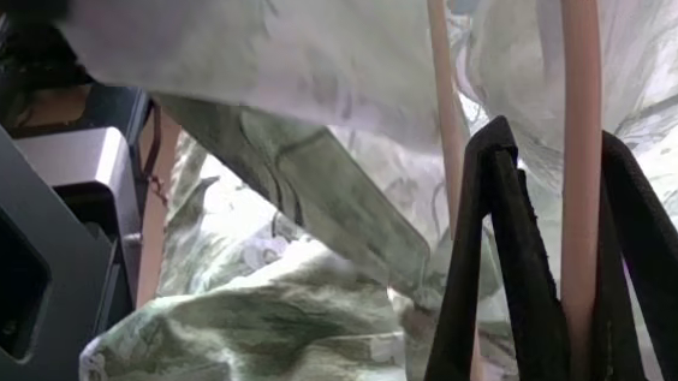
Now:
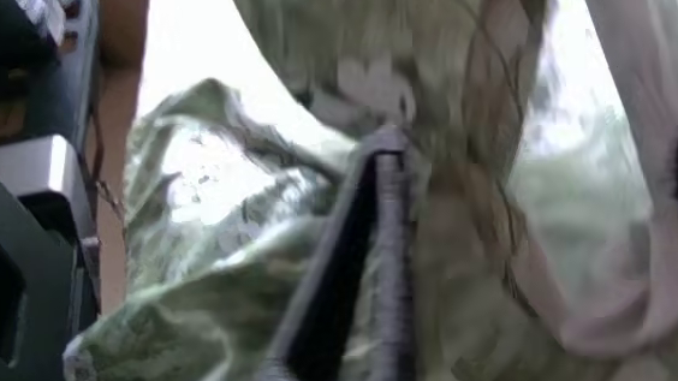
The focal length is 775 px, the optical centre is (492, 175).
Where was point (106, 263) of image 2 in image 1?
[146, 261]
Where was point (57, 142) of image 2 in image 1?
[110, 134]
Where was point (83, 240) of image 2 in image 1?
[125, 236]
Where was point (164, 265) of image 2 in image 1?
[191, 272]
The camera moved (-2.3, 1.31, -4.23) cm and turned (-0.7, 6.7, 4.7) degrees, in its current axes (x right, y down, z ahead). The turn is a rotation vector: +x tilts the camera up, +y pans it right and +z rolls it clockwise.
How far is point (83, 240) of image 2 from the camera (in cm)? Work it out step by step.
In image 1: (125, 236)
Lens distortion: small
Without the rotation = (125, 236) rotated by (0.7, -6.7, -4.7) degrees = (14, 266)
Parallax in x = 14 - 83 = -69 px
Pixels from centre = 14 - 492 = -478 px
Depth = (focal length * move right - pixels from centre * move ahead) / parallax = (775 * (-2.3) - (-478) * (-4.23)) / (-69) = (-1782.5 - 2021.94) / (-69) = -3804.44 / (-69) = 55.1 cm
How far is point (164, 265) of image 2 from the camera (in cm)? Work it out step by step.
In image 1: (191, 272)
Lens distortion: small
Without the rotation = (191, 272) rotated by (0.7, -6.7, -4.7) degrees = (91, 297)
Parallax in x = 91 - 164 = -73 px
Pixels from centre = 91 - 492 = -401 px
Depth = (focal length * move right - pixels from centre * move ahead) / parallax = (775 * (-2.3) - (-401) * (-4.23)) / (-73) = (-1782.5 - 1696.23) / (-73) = -3478.73 / (-73) = 47.7 cm
